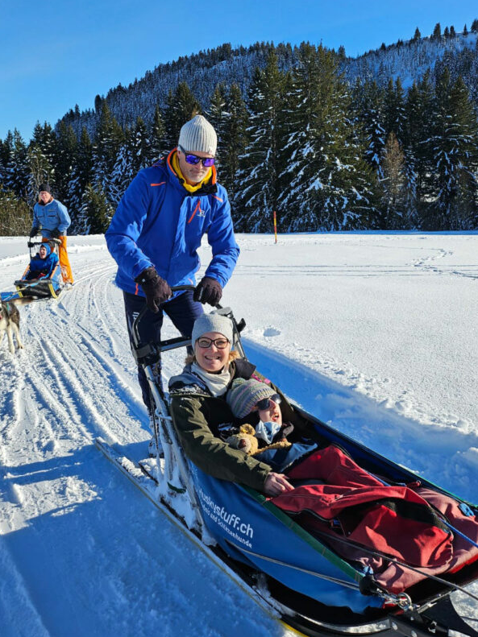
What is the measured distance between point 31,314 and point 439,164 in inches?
1141

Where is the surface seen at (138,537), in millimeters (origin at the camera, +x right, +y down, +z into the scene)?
(-541, 1177, 2634)

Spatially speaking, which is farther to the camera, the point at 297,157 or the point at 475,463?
the point at 297,157

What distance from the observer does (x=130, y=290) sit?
3048mm

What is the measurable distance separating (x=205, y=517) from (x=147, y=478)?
89 cm

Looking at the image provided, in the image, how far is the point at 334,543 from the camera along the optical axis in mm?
1735

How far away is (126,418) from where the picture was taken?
13.2 ft

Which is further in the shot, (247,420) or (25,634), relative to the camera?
(247,420)

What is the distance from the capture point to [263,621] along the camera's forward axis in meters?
2.06

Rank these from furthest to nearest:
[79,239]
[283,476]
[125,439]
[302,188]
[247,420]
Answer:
[302,188], [79,239], [125,439], [247,420], [283,476]

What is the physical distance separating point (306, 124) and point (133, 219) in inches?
1054

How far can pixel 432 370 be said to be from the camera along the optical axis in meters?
4.55

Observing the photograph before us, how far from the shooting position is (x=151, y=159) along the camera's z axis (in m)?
38.7

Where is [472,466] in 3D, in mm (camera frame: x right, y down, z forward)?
(1475, 933, 3026)

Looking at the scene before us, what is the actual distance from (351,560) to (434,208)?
1240 inches

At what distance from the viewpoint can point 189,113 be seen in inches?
1417

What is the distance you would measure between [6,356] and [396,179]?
2787cm

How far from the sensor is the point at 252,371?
281cm

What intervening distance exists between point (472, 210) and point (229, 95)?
731 inches

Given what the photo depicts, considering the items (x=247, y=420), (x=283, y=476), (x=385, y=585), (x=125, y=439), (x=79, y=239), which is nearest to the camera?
(x=385, y=585)

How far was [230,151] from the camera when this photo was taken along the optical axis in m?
33.3

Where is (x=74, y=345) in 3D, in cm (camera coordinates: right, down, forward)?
(-202, 32, 597)

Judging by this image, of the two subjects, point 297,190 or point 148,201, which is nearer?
point 148,201
